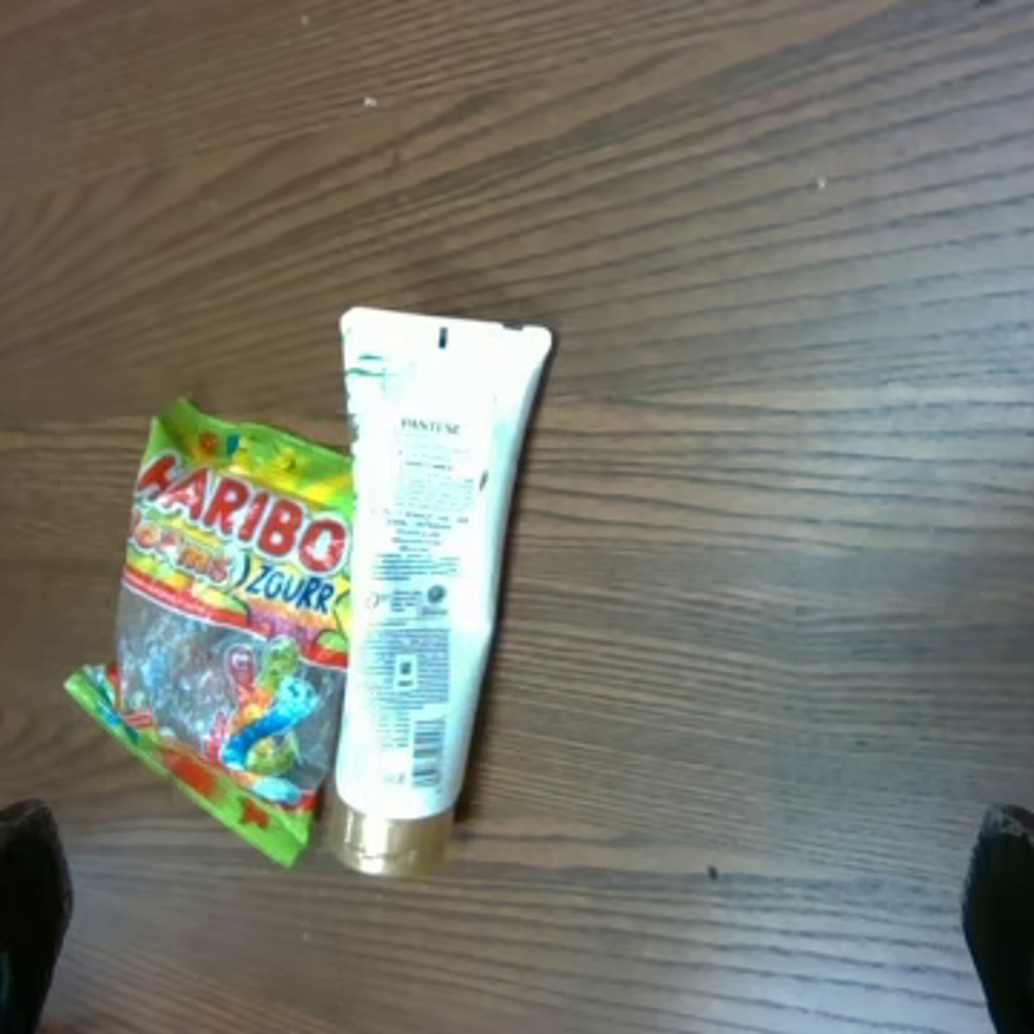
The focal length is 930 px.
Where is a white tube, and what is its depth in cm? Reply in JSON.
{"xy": [440, 371], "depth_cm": 34.4}
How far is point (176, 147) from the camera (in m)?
0.44
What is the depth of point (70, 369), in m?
0.49
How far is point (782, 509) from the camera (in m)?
0.32
